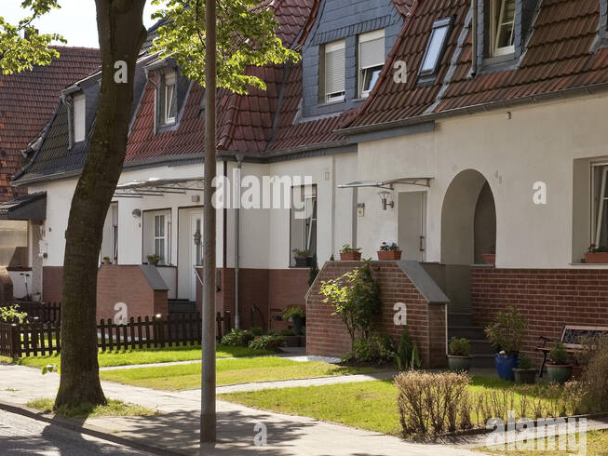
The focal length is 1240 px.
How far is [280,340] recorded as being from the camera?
86.1 feet

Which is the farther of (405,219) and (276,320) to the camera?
(276,320)

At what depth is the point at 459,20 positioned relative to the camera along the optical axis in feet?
74.1

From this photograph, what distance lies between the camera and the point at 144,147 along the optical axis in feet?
110

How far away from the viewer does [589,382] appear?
50.9 ft

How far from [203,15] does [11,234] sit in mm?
24571

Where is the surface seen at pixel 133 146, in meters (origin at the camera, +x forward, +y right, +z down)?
(34.28, -4.71, -2.25)

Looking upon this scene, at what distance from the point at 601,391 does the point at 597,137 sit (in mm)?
5044

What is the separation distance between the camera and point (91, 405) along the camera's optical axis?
16.6m

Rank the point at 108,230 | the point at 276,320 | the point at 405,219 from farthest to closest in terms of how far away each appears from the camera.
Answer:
the point at 108,230 > the point at 276,320 > the point at 405,219

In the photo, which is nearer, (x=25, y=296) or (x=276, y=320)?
(x=276, y=320)

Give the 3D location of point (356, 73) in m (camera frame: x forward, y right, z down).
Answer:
(27.52, 1.15, -3.40)

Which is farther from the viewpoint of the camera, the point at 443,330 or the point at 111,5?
the point at 443,330

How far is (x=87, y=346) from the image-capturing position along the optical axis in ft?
55.2

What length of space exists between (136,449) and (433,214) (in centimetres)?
1027

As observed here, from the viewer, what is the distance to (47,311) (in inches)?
1384

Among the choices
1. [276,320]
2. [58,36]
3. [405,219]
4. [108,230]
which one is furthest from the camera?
[108,230]

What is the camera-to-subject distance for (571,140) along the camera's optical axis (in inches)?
764

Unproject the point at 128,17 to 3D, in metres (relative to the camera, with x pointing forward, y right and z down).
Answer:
(16.92, -2.39, -2.87)

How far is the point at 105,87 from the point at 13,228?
2782 centimetres

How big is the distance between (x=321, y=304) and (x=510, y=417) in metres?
9.14

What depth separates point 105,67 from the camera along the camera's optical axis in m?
16.7

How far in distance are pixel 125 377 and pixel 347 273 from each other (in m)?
4.42
